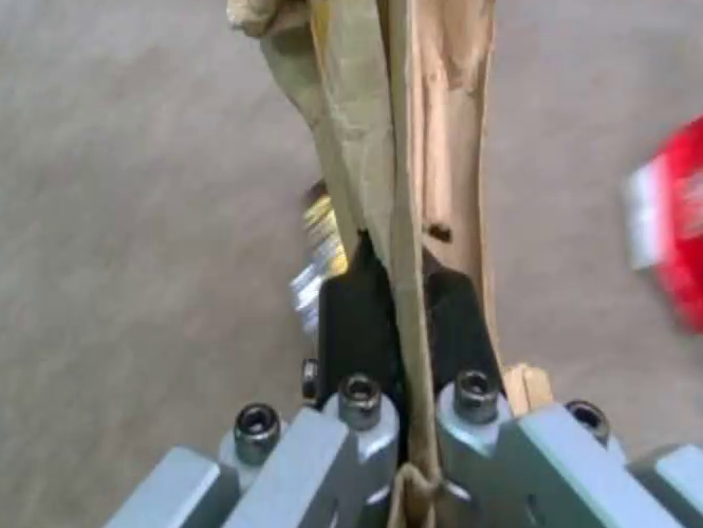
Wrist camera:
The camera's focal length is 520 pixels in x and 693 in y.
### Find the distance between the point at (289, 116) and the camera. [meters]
0.350 m

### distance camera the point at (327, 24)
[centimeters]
12.5 cm

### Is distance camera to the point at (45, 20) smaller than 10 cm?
nope

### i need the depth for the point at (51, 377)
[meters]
0.244 m

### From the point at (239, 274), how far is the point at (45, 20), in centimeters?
18.3 cm

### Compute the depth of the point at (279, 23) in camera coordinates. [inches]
5.4 in

